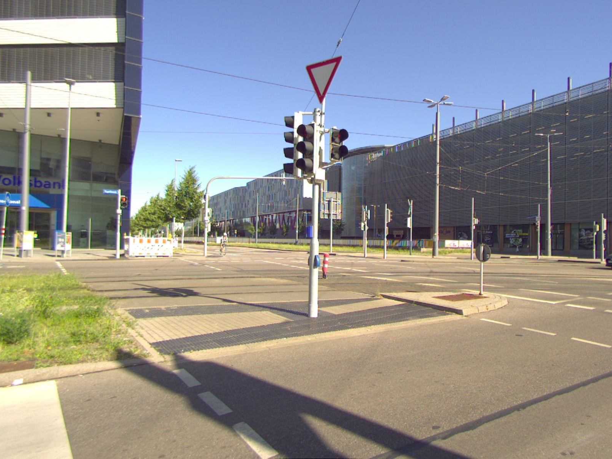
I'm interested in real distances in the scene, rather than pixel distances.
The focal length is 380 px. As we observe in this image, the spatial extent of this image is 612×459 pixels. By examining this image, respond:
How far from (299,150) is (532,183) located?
64.3 m

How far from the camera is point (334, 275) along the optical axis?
41.2 feet

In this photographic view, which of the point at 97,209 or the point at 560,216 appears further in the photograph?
the point at 560,216

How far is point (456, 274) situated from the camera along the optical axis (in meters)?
13.5

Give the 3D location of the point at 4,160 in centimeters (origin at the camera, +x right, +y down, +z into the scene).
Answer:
(-2196, -486, 2830)

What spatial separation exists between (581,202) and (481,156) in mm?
18930

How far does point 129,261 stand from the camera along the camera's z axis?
17.3 metres

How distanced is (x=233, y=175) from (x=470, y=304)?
21403 mm

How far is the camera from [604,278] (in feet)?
42.2

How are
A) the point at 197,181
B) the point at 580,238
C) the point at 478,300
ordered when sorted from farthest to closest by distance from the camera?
the point at 580,238, the point at 197,181, the point at 478,300

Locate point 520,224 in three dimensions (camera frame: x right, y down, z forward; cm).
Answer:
(3533, -75, 6091)

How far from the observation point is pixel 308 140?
6328mm

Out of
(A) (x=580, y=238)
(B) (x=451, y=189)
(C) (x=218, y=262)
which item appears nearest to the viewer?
(C) (x=218, y=262)

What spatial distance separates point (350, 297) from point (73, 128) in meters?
27.8

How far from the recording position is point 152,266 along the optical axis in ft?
51.6

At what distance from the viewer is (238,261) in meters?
18.4

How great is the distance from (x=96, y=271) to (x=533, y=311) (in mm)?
12996

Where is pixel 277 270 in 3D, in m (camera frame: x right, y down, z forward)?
(-1.09, 1.50, 14.41)

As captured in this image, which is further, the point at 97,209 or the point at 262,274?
the point at 97,209

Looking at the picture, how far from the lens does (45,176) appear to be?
96.1 ft

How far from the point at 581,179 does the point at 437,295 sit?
5789cm

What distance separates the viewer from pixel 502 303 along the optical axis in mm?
7724

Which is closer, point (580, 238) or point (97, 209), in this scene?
point (97, 209)
